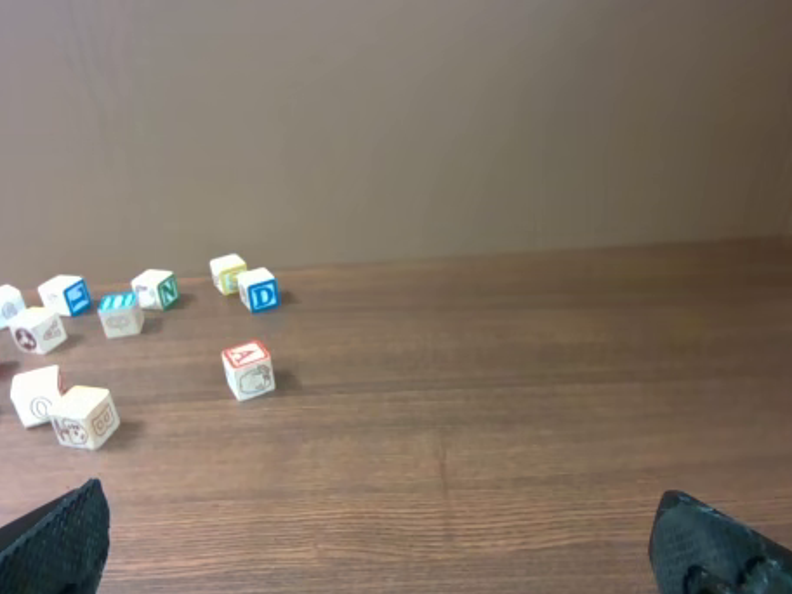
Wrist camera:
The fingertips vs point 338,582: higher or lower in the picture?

higher

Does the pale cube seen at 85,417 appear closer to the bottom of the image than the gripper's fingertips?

no

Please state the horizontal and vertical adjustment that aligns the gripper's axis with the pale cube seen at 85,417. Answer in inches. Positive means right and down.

[-7.8, 5.9]

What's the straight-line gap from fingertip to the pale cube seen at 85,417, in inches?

13.5

